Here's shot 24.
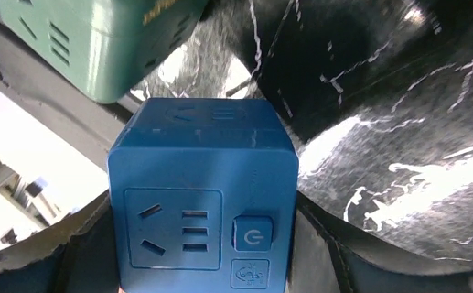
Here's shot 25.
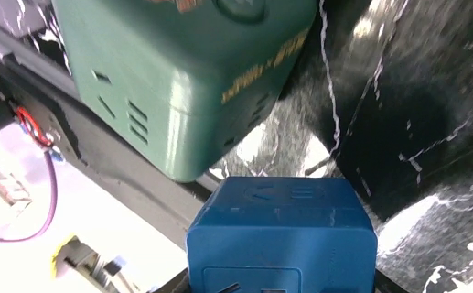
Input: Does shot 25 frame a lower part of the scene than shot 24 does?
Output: no
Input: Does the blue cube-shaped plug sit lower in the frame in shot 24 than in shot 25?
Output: no
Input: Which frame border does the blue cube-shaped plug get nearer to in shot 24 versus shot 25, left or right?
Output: left
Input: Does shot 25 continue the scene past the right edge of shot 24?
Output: no
